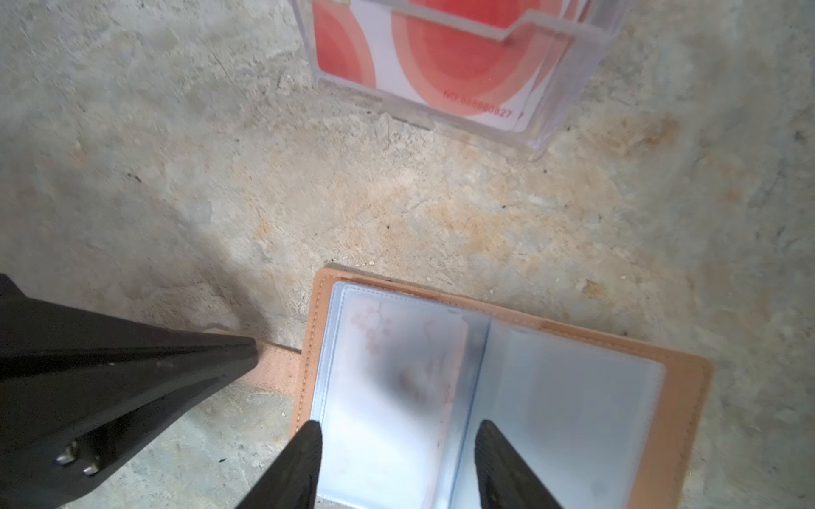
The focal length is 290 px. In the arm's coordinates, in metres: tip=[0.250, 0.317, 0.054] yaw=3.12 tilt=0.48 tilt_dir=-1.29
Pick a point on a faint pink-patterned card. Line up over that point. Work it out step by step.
Faint pink-patterned card: at (396, 352)
Where the gripper would land: (408, 390)
Offset right in the image ≈ -0.005 m
Offset up in the image ≈ 0.016 m
Image right, in the arm's axes = (cos(yaw), sin(yaw)) = (cos(3.12), sin(3.12)) = (-1.000, 0.022)
Image up, in the arm's axes = (-sin(yaw), cos(yaw)) = (-0.022, -1.000)
Move = offset right × image right + offset up × image up = -0.005 × (-1.000, 0.022) + 0.016 × (-0.022, -1.000) = (0.005, -0.016) m
Target = tip + move = (0.250, 0.317) + (0.005, -0.016) = (0.255, 0.301) m
Length of the move = √(0.005² + (-0.016)²) = 0.017 m
Lined up before the move (within 0.02 m)? 0.017 < 0.02, so yes
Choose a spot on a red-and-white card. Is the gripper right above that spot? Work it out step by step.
Red-and-white card: at (441, 52)
Where the gripper would land: (408, 390)
Offset right in the image ≈ 0.014 m
Offset up in the image ≈ 0.122 m
Image right, in the arm's axes = (cos(yaw), sin(yaw)) = (cos(3.12), sin(3.12)) = (-1.000, 0.022)
Image up, in the arm's axes = (-sin(yaw), cos(yaw)) = (-0.022, -1.000)
Move = offset right × image right + offset up × image up = 0.014 × (-1.000, 0.022) + 0.122 × (-0.022, -1.000) = (-0.017, -0.122) m
Target = tip + move = (0.250, 0.317) + (-0.017, -0.122) = (0.233, 0.195) m
Length of the move = √((-0.017)² + (-0.122)²) = 0.123 m
Lined up (within 0.02 m)? 0.123 ≥ 0.02, so no
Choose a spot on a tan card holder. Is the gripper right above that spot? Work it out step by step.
Tan card holder: at (688, 396)
Where the gripper would land: (408, 390)
Offset right in the image ≈ 0.110 m
Offset up in the image ≈ 0.005 m (measured parallel to the ground, though from here the point appears below the landing spot)
Image right, in the arm's axes = (cos(yaw), sin(yaw)) = (cos(3.12), sin(3.12)) = (-1.000, 0.022)
Image up, in the arm's axes = (-sin(yaw), cos(yaw)) = (-0.022, -1.000)
Move = offset right × image right + offset up × image up = 0.110 × (-1.000, 0.022) + 0.005 × (-0.022, -1.000) = (-0.110, -0.003) m
Target = tip + move = (0.250, 0.317) + (-0.110, -0.003) = (0.140, 0.314) m
Length of the move = √((-0.110)² + (-0.003)²) = 0.110 m
Lined up (within 0.02 m)? 0.110 ≥ 0.02, so no
